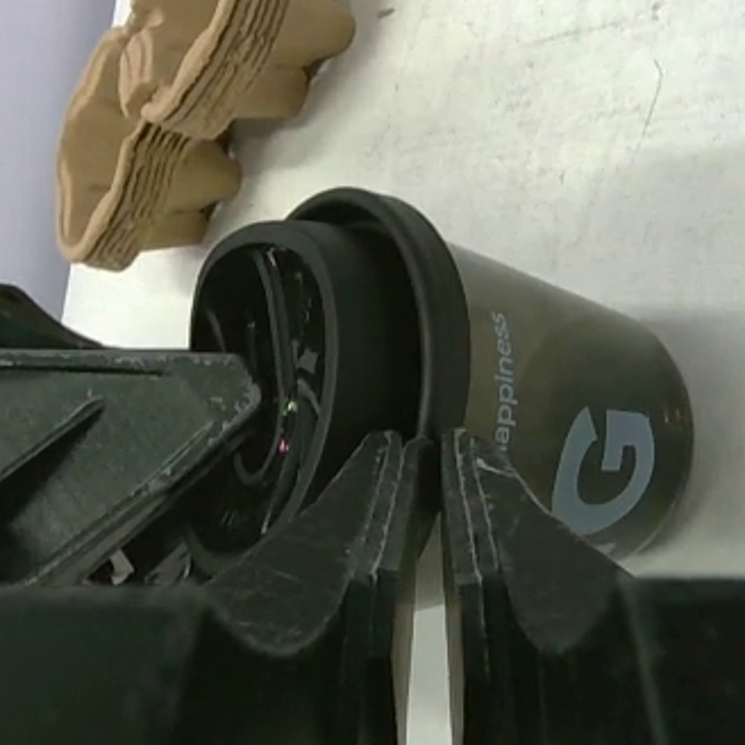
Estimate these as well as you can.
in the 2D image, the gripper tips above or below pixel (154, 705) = above
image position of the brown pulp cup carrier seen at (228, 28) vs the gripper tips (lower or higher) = higher
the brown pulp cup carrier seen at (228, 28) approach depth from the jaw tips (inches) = 8.5
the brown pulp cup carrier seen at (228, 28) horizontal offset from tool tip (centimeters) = 7.6 left
